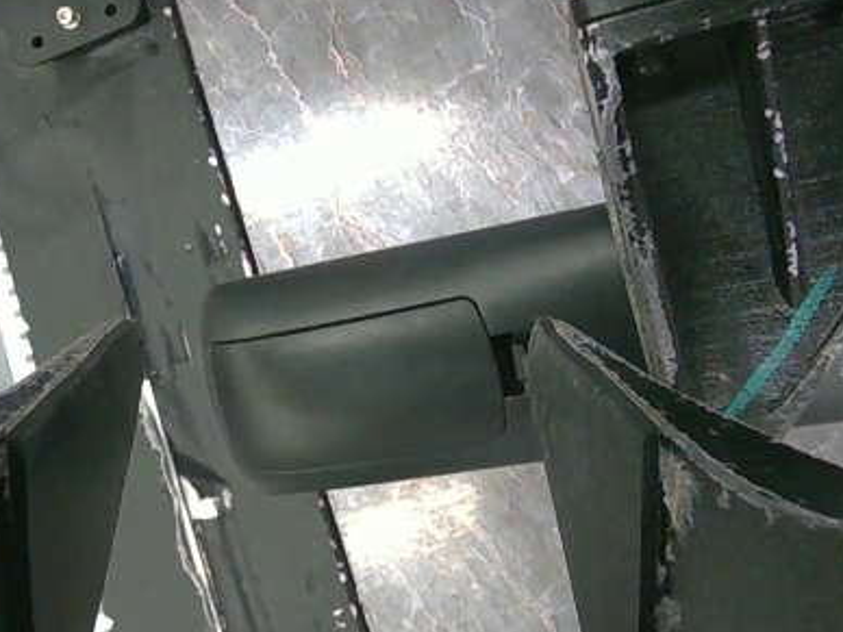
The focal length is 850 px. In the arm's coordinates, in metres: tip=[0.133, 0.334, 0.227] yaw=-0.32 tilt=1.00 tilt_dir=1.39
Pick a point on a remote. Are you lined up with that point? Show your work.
Remote: at (372, 374)
Where the gripper would land, going straight down: (346, 336)
Offset right in the image ≈ 0.004 m
Offset up in the image ≈ -0.007 m
Image right, in the arm's axes = (cos(yaw), sin(yaw)) = (cos(-0.32), sin(-0.32)) = (0.949, -0.315)
Image up, in the arm's axes = (-sin(yaw), cos(yaw)) = (0.315, 0.949)
Move = offset right · image right + offset up · image up = 0.004 · (0.949, -0.315) + (-0.007) · (0.315, 0.949) = (0.002, -0.008) m
Target = tip + move = (0.133, 0.334) + (0.002, -0.008) = (0.135, 0.326) m
Distance to move = √(0.002² + (-0.008)²) = 0.008 m
Lined up (within 0.02 m)? 0.008 < 0.02, so yes
